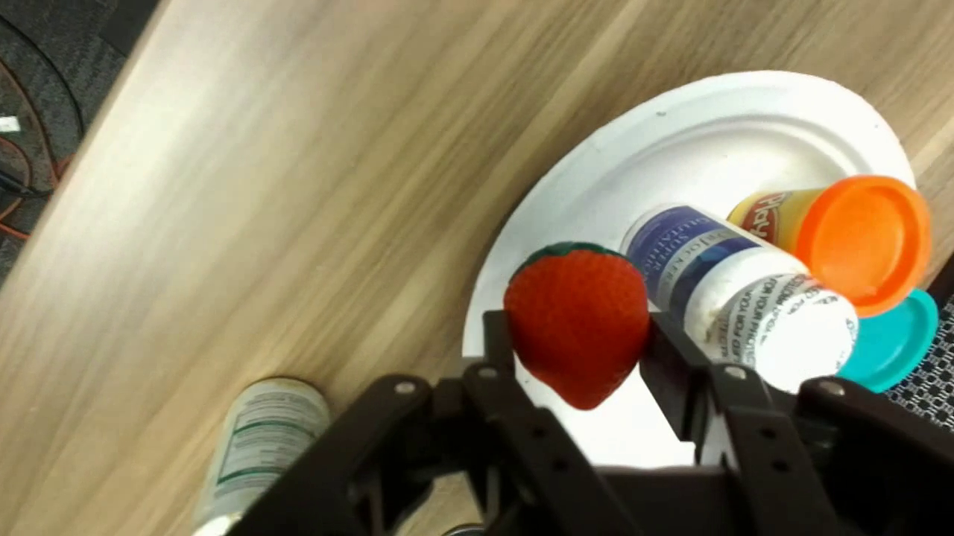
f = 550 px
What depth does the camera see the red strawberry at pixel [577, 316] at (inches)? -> 5.9 in
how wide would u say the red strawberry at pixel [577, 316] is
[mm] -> 43 mm
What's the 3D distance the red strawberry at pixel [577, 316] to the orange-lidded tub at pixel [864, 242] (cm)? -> 12.4 cm
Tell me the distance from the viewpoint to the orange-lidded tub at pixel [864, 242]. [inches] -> 7.7 in
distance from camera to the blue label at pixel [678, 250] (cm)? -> 20.1 cm
